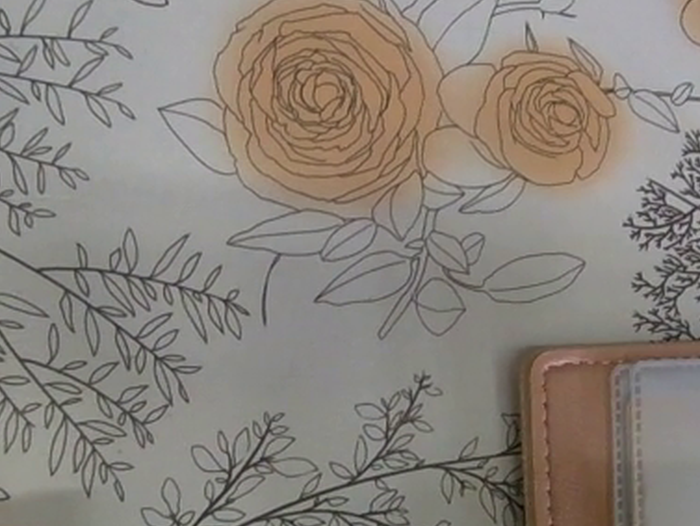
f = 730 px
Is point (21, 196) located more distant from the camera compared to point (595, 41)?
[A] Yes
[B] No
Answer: [B] No
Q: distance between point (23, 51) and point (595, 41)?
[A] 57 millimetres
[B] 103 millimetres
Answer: [B] 103 millimetres
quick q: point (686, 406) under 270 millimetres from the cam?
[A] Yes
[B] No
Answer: [A] Yes
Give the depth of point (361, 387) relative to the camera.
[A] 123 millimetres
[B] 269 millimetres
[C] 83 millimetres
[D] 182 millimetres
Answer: [A] 123 millimetres
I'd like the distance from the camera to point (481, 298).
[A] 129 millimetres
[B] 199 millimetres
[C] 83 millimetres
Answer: [A] 129 millimetres
